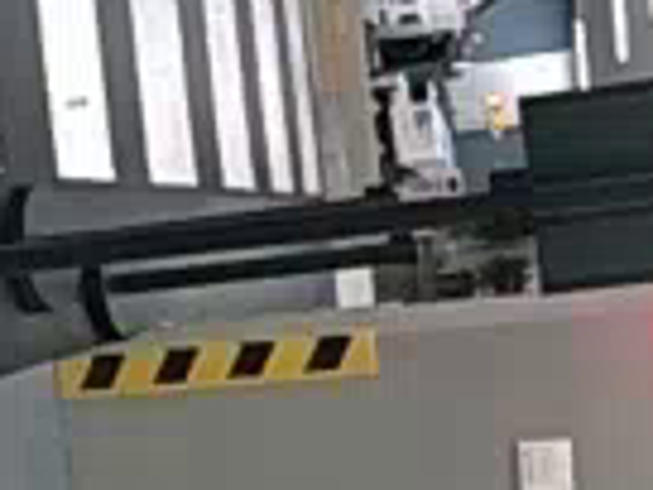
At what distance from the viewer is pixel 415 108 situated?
9.842 metres

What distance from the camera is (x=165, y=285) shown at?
297.3 cm

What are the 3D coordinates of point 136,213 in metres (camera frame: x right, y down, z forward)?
(-0.588, -0.095, 3.296)

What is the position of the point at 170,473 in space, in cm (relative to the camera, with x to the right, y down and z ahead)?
(-37.9, 56.0, 255.5)

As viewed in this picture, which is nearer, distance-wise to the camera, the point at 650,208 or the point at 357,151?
the point at 650,208

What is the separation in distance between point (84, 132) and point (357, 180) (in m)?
4.884

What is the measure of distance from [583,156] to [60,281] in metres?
1.473

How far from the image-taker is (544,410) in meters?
2.412

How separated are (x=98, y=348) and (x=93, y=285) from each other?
0.568ft

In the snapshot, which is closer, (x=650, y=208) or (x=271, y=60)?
(x=650, y=208)

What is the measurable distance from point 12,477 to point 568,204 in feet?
4.552

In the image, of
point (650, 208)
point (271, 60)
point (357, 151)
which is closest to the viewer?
point (650, 208)

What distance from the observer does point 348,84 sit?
7.851 m

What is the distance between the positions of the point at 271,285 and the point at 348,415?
265.1 centimetres

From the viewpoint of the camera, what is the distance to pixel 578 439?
2.401 metres

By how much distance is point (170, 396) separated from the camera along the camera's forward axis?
100.48 inches

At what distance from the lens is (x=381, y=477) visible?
8.120 feet

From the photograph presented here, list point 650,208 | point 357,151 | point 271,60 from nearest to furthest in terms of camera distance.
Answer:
point 650,208 < point 271,60 < point 357,151

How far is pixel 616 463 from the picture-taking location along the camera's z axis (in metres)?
2.388

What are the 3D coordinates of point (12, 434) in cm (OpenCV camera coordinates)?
(-69.4, 42.2, 233.1)

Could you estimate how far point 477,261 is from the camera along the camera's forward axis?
13.258m

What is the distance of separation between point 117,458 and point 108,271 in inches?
23.86
